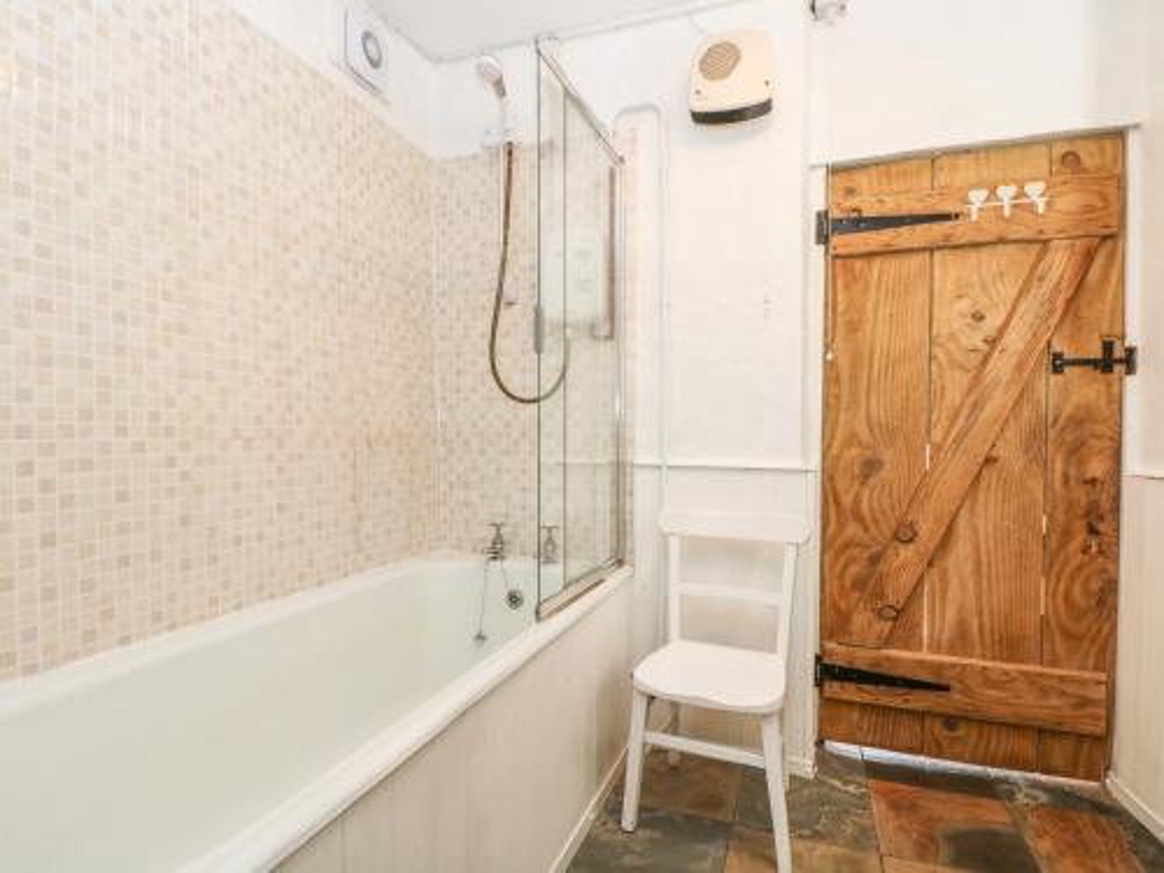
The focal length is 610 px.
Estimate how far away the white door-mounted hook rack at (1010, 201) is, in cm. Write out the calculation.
Edge pixels: (966, 205), (1048, 197)
True span: about 25.3 cm
Apparent span = sqrt((1048 - 966)^2 + (205 - 197)^2) = 82 px
Depth = focal length * true span / apparent span = 610 * 25.3 / 82 = 188.2 cm
